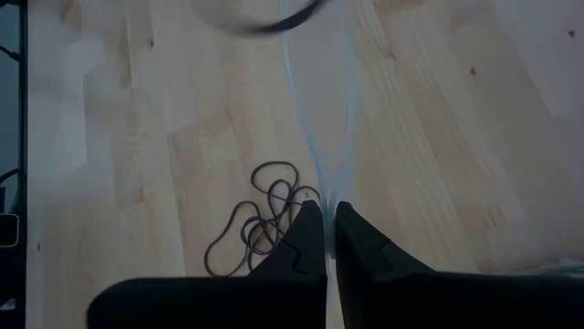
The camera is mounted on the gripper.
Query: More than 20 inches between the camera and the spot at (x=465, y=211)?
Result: No
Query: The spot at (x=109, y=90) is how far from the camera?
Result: Its depth is about 0.389 meters.
